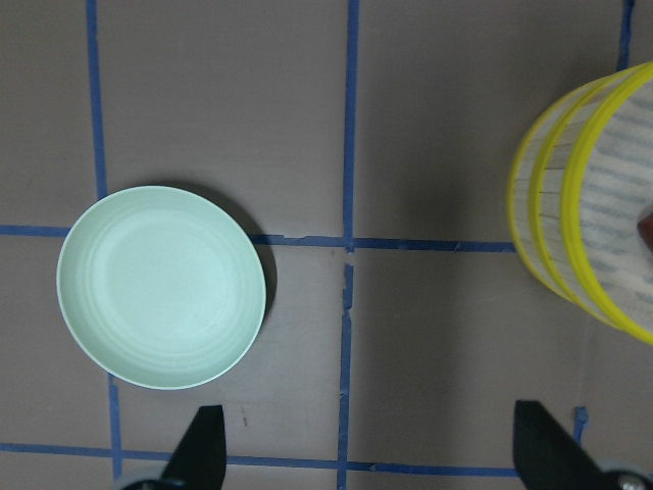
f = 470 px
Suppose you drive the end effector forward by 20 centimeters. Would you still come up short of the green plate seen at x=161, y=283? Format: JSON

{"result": true}

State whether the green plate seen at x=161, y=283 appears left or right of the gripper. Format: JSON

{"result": "left"}

